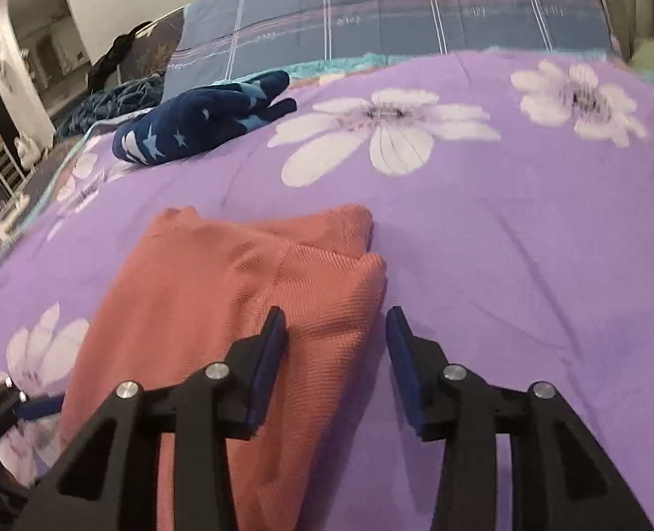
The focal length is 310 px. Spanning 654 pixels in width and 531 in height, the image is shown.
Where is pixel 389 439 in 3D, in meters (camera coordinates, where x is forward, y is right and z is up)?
(0.108, 0.025, -0.071)

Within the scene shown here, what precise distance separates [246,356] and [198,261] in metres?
0.110

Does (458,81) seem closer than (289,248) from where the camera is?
No

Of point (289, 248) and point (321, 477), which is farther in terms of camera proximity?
point (289, 248)

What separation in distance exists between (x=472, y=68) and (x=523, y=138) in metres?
0.235

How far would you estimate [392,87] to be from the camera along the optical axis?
0.389 metres

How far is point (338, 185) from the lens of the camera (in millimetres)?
217

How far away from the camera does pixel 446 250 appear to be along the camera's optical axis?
0.157 meters

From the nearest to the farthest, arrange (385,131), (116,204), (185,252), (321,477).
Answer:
1. (321,477)
2. (185,252)
3. (385,131)
4. (116,204)

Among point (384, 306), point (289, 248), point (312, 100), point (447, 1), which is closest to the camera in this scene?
point (384, 306)

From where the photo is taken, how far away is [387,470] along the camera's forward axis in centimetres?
10.0

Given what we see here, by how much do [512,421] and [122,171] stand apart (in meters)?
0.703

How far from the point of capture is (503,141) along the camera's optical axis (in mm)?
219

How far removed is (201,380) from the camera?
76mm

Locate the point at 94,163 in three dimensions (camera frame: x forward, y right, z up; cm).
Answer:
(61.0, -61.9, 25.0)

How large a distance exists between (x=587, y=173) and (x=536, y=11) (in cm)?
77.4

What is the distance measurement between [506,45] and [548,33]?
0.153 meters

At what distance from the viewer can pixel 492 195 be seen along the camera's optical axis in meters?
0.172

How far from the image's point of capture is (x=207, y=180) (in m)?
0.289

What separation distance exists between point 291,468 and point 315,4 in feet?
3.283

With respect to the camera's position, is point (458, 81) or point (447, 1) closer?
point (458, 81)

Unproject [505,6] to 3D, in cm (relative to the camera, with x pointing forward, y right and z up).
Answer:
(50.7, 49.4, 69.5)

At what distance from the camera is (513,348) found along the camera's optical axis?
4.42 inches
